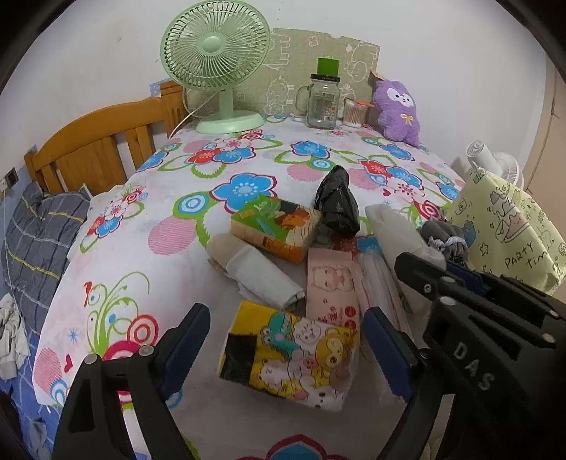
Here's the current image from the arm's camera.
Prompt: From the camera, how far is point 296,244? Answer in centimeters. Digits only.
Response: 17.6

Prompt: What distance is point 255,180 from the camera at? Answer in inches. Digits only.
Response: 11.2

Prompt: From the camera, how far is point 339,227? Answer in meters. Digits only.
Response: 0.195

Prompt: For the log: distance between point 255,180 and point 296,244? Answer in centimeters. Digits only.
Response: 14.7

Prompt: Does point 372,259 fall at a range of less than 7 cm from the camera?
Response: No

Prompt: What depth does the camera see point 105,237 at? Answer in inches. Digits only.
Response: 7.8

